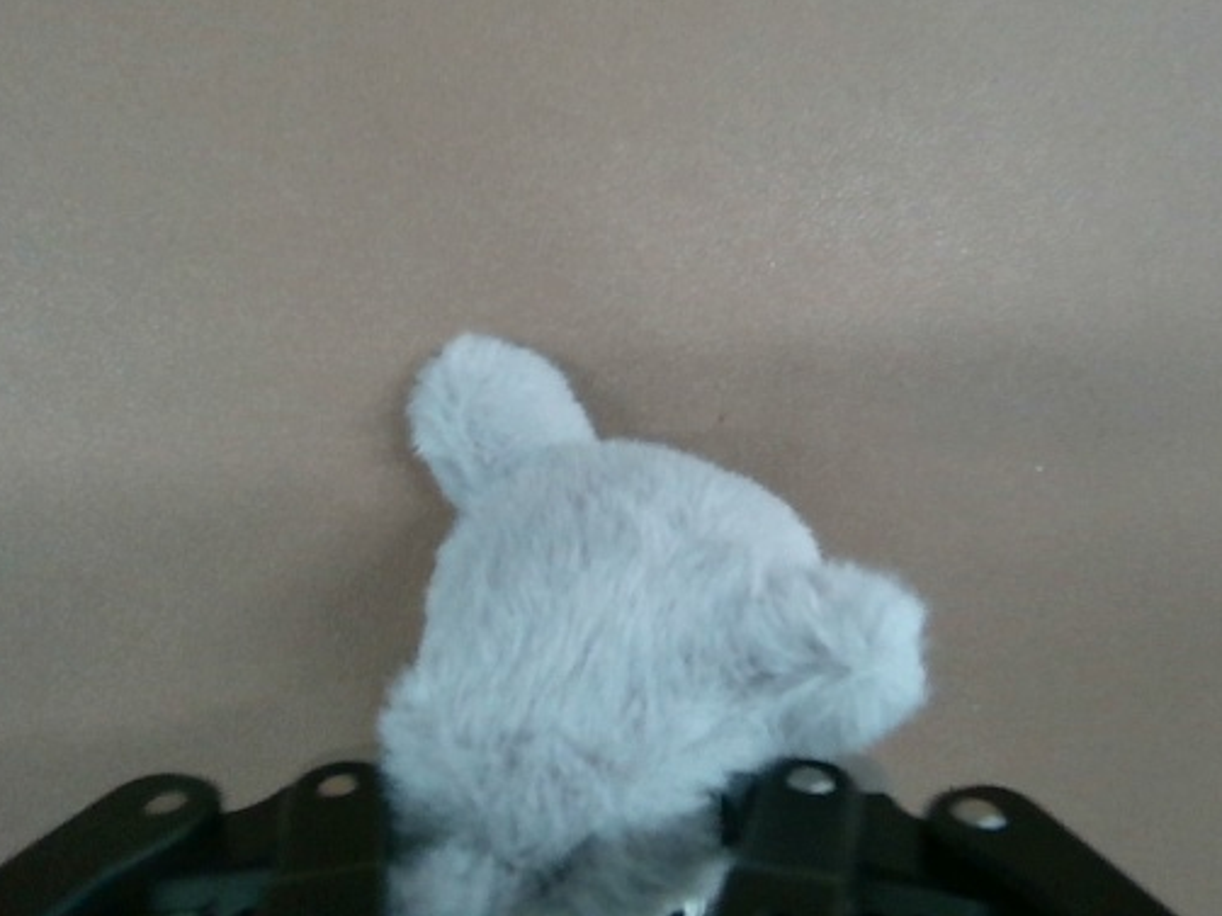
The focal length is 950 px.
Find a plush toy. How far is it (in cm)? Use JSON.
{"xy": [647, 635], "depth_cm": 12.1}
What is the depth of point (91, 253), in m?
0.164
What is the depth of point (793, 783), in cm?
11.8
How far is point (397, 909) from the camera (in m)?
0.097
